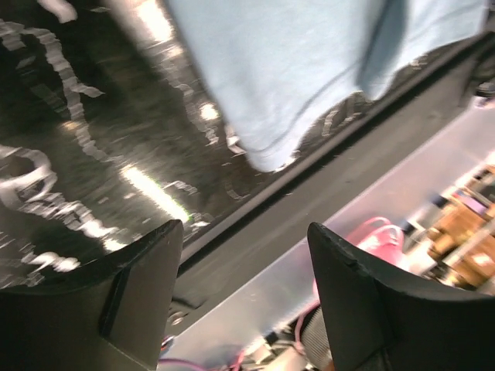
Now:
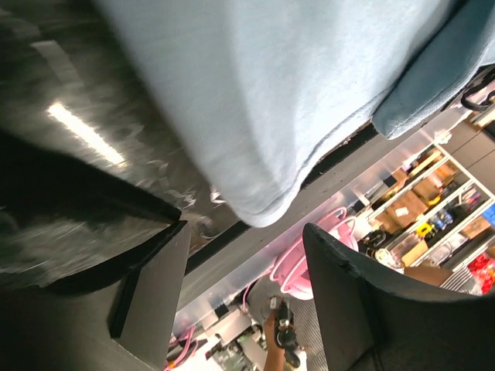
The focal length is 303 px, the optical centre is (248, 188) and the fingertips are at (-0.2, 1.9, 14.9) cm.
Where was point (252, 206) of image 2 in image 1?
[256, 142]
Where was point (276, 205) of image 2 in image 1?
[276, 146]
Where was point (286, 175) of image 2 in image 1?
[280, 117]
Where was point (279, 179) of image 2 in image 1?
[275, 120]
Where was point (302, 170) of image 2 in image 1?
[296, 121]
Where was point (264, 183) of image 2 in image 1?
[262, 121]
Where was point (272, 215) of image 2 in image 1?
[275, 155]
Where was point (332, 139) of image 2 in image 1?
[322, 100]
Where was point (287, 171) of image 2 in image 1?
[280, 112]
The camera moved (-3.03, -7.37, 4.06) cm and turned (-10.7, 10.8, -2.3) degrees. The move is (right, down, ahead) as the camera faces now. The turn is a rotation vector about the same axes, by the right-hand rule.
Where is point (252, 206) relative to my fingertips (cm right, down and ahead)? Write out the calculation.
Match in image 1: (256, 142)
Lens distortion: small
Corrected for the turn = (256, 142) rotated by (10.7, -10.8, 2.3) degrees = (200, 80)
Shift in y = 80 - 206 = -126 px
Pixels from centre = 80 - 188 = -108 px
Depth = (focal length × move down - pixels from centre × move ahead) / shift = (303 × (-7.37) - (-108) × 4.06) / (-126) = (-2233.11 - (-438.48)) / (-126) = -1794.63 / (-126) = 14.2 cm
Right of the camera = (x - centre x) × depth / focal length = (252 - 248) × 14.2 / 303 = 0.2 cm
Down from the camera = (y - centre y) × depth / focal length = (206 - 188) × 14.2 / 303 = 0.8 cm
From the fingertips = (right, down, depth) - fingertips = (0.2, 0.8, 14.2) - (-0.2, 1.9, 14.9) = (0.4, -1.1, -0.7) cm
Between the fingers? maybe
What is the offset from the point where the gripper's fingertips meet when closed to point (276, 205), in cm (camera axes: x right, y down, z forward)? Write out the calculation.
Match in image 1: (276, 146)
Lens distortion: small
Corrected for the turn = (276, 146) rotated by (10.7, -10.8, 2.3) degrees = (221, 86)
Shift in y = 86 - 205 = -119 px
Pixels from centre = 86 - 188 = -102 px
Depth = (focal length × move down - pixels from centre × move ahead) / shift = (303 × (-7.37) - (-102) × 4.06) / (-119) = (-2233.11 - (-414.12)) / (-119) = -1818.99 / (-119) = 15.3 cm
Right of the camera = (x - centre x) × depth / focal length = (276 - 248) × 15.3 / 303 = 1.4 cm
Down from the camera = (y - centre y) × depth / focal length = (205 - 188) × 15.3 / 303 = 0.9 cm
From the fingertips = (right, down, depth) - fingertips = (1.4, 0.9, 15.3) - (-0.2, 1.9, 14.9) = (1.6, -1.0, 0.4) cm
Between the fingers? maybe
